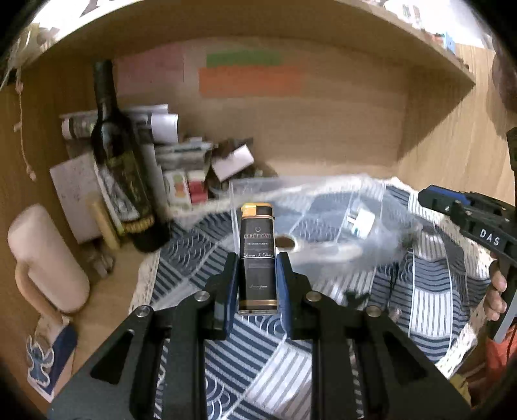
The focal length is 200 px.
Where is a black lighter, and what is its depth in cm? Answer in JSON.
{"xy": [257, 255], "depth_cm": 12.1}
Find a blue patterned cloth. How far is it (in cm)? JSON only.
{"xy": [420, 290], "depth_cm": 20.0}
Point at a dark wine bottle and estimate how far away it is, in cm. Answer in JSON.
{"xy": [122, 161], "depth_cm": 19.6}
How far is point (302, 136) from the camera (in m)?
0.406
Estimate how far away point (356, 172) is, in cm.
47.7
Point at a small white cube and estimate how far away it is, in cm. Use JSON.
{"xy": [360, 222], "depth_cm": 28.7}
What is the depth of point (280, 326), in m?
0.188
